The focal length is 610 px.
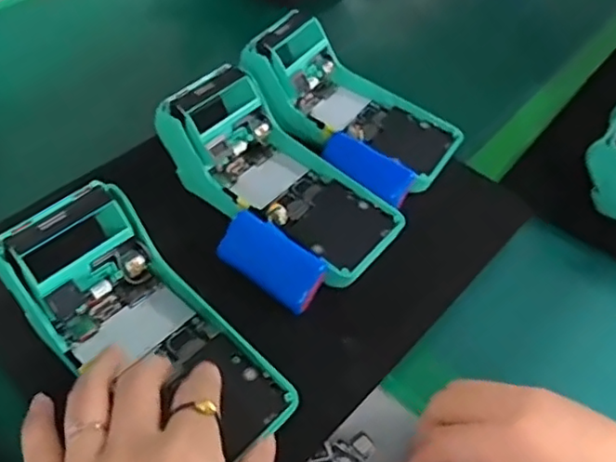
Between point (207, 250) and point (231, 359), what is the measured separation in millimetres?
77

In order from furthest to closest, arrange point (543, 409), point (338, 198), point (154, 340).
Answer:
point (338, 198) → point (154, 340) → point (543, 409)

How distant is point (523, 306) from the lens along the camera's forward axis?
491mm

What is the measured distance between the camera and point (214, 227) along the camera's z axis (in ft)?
1.313

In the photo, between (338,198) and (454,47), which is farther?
(454,47)

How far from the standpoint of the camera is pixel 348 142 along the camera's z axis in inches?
17.25

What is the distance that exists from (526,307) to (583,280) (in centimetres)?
4.7

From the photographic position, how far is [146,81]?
74.0cm

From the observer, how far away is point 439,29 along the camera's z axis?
650 millimetres

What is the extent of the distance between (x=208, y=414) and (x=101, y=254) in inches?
4.84

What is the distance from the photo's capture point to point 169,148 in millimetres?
410

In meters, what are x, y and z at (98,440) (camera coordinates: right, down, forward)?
(-0.084, 0.084, 0.240)

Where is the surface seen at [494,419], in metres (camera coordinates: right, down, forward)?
(0.091, 0.092, 0.304)

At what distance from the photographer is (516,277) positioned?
490 mm

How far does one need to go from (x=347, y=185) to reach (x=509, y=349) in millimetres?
196

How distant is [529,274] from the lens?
1.593 ft

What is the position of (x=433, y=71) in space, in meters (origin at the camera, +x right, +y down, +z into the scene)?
(0.131, -0.168, 0.642)

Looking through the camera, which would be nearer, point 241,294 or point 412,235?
point 241,294

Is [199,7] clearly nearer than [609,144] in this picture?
No

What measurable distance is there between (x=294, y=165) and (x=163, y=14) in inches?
14.15

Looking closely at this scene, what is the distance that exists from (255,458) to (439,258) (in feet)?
0.746

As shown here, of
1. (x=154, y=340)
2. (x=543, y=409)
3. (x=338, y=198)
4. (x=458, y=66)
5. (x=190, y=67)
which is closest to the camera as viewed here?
(x=543, y=409)

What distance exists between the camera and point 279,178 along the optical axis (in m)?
0.434
